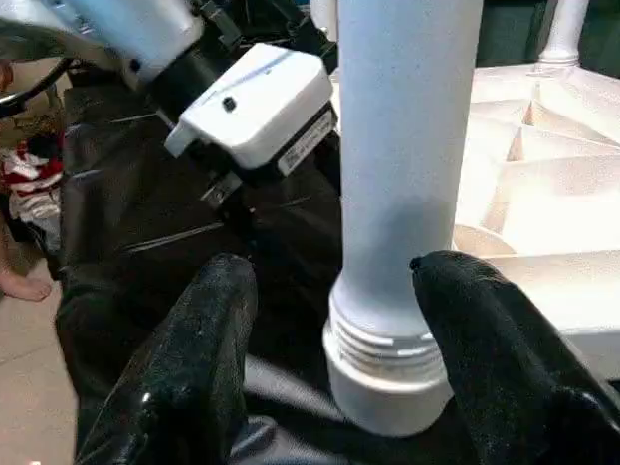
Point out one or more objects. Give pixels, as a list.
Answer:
- ribbed underside [551,183]

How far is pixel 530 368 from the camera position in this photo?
0.066 m

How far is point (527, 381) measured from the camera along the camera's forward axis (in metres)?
0.066

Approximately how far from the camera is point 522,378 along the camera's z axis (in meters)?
0.067

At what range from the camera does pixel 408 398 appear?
6.15 inches

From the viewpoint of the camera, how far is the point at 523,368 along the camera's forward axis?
6.7cm
